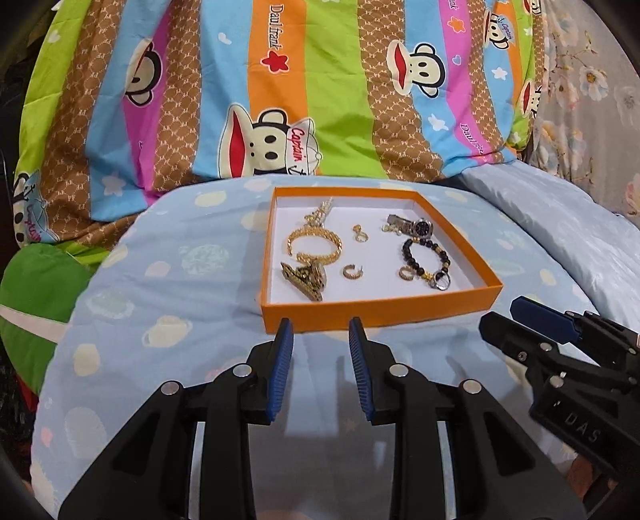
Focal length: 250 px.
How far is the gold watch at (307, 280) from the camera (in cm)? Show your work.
Real span ≈ 3.0 cm
Edges: (291, 283), (326, 278)
Span in pixels = √((326 - 291)² + (283 - 278)²) = 35 px
Distance from the camera = focal length × real span / span in pixels = 250 × 3.0 / 35 = 21.4 cm
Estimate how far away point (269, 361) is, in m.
0.085
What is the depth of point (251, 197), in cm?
34.9
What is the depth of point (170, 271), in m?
0.218
